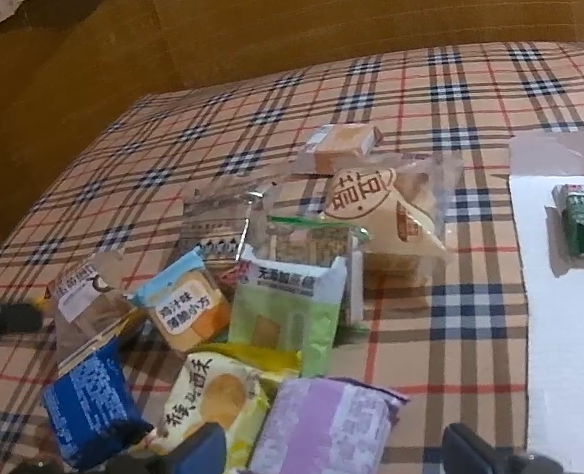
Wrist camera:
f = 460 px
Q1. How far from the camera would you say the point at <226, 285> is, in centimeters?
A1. 28.8 cm

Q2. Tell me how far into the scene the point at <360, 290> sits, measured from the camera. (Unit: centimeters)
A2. 24.3 cm

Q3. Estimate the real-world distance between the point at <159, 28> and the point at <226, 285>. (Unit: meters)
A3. 0.687 m

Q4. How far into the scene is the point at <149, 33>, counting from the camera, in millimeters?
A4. 797 mm

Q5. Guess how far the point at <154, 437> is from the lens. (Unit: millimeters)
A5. 216 mm

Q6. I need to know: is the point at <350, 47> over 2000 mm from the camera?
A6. no

